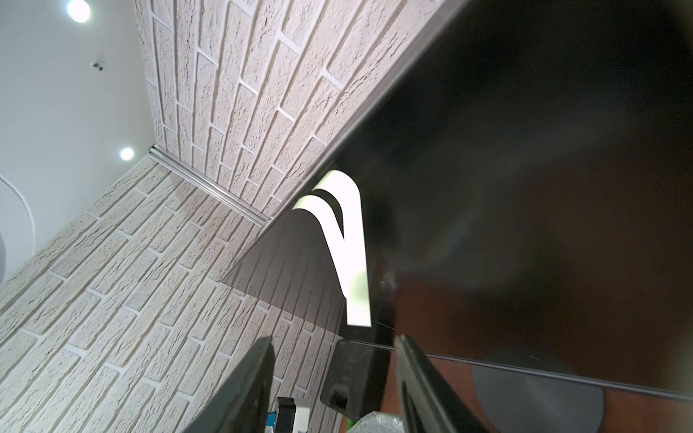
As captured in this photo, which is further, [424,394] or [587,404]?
[587,404]

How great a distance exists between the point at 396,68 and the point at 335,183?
2.30 inches

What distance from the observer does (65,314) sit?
1.993ft

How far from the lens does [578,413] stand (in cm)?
35.6

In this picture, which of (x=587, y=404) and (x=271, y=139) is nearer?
(x=587, y=404)

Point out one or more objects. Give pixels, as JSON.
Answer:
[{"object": "pale yellow sticky note", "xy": [351, 255]}]

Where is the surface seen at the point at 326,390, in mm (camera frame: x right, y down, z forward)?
(-31, 551, 810)

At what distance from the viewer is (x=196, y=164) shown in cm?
83.3

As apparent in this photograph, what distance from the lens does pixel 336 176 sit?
0.396 feet

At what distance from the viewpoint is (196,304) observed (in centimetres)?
74.3

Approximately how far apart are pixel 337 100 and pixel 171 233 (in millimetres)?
668

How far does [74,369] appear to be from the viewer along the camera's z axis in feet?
1.91

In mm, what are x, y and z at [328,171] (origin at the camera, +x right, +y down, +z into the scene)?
(-3, -19, 120)

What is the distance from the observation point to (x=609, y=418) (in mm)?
332

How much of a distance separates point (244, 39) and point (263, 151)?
254mm

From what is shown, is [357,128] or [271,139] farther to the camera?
[271,139]

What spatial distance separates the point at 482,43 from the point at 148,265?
2.972 ft

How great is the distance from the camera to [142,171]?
0.80 metres
